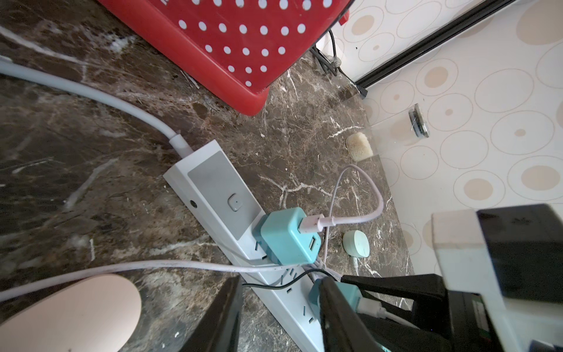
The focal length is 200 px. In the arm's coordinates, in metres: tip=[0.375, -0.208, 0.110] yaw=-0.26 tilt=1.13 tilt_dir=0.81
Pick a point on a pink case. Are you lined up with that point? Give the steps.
Pink case: pixel (70, 313)
Going straight down, the gripper lands at: (192, 283)
Offset right in the image ≈ -0.068 m
Offset up in the image ≈ -0.010 m
Image right, in the arm's axes = (cos(yaw), sin(yaw)) = (cos(-0.26), sin(-0.26)) = (0.966, -0.257)
Image up, in the arm's axes = (-sin(yaw), cos(yaw)) = (0.257, 0.966)
Move = offset right * image right + offset up * image up = -0.068 * (0.966, -0.257) + (-0.010) * (0.257, 0.966) = (-0.068, 0.008) m
Target = tip + move = (0.375, -0.208) + (-0.068, 0.008) = (0.307, -0.200) m
Distance to move = sqrt((-0.068)^2 + 0.008^2) = 0.068 m
Lined up (within 0.02 m)? 0.068 >= 0.02, so no
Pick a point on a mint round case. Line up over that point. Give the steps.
Mint round case: pixel (354, 246)
Going straight down, the gripper lands at: (192, 283)
Offset right in the image ≈ 0.256 m
Offset up in the image ≈ 0.045 m
Image right, in the arm's axes = (cos(yaw), sin(yaw)) = (cos(-0.26), sin(-0.26)) = (0.966, -0.257)
Image up, in the arm's axes = (-sin(yaw), cos(yaw)) = (0.257, 0.966)
Move = offset right * image right + offset up * image up = 0.256 * (0.966, -0.257) + 0.045 * (0.257, 0.966) = (0.259, -0.022) m
Target = tip + move = (0.375, -0.208) + (0.259, -0.022) = (0.634, -0.230) m
Distance to move = sqrt(0.259^2 + (-0.022)^2) = 0.260 m
Lined up already (within 0.02 m)? 0.260 >= 0.02, so no
